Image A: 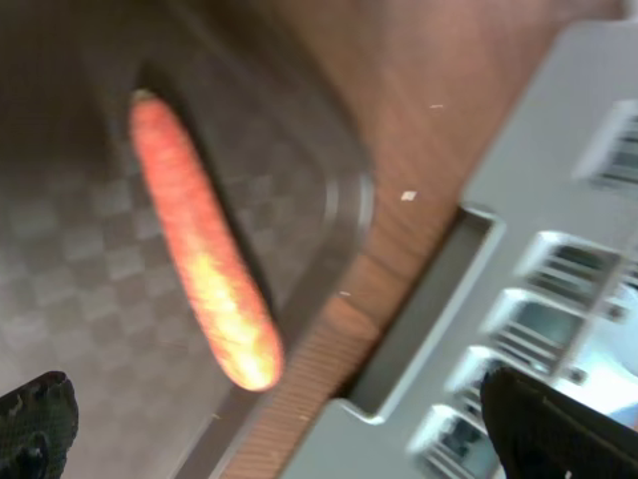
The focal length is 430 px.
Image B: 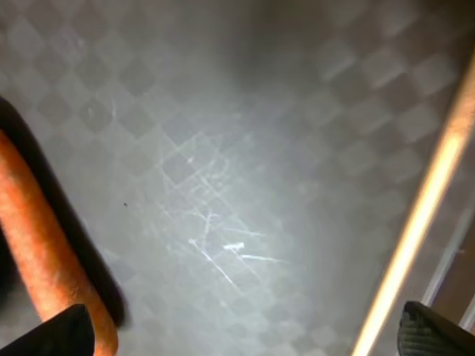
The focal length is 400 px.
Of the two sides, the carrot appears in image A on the left.
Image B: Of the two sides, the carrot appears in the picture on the left.
